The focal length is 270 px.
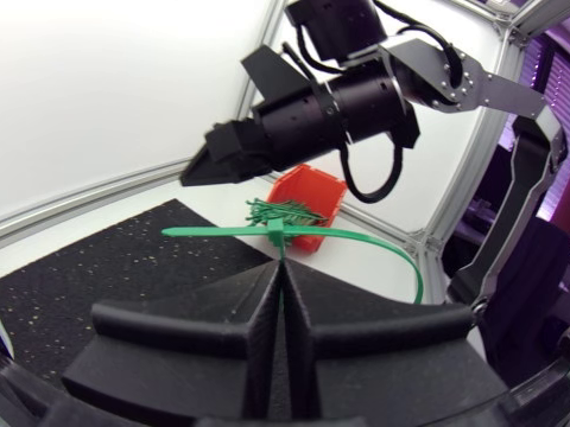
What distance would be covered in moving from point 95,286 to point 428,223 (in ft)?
2.744

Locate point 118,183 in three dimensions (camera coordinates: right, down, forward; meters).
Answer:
(-0.364, -0.060, 0.504)

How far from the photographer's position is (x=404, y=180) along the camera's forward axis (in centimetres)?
74.1

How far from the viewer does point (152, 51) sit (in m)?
0.442

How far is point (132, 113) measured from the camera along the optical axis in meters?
0.489

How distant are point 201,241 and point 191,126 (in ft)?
1.224

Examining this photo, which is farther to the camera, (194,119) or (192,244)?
(194,119)

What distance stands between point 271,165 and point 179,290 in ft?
0.879

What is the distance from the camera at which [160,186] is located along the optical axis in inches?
24.55

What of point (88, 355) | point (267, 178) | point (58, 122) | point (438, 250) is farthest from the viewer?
point (267, 178)

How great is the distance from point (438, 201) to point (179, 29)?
32.80 inches

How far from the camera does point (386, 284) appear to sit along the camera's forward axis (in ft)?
1.897

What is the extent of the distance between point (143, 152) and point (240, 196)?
0.284 m

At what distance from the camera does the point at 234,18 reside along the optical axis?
59.0 cm

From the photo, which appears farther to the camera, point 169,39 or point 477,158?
point 477,158

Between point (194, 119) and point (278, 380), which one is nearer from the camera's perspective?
point (278, 380)

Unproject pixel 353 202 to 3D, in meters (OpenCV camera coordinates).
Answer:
(0.215, -0.034, 0.830)

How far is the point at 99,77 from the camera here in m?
0.365

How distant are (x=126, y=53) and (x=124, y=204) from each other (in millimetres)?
317

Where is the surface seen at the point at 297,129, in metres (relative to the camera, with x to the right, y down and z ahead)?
(0.009, -0.059, 0.185)

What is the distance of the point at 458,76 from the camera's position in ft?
0.589

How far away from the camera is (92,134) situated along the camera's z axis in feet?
1.368

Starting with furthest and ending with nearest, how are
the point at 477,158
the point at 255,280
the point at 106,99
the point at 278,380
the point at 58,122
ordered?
the point at 477,158, the point at 106,99, the point at 58,122, the point at 278,380, the point at 255,280
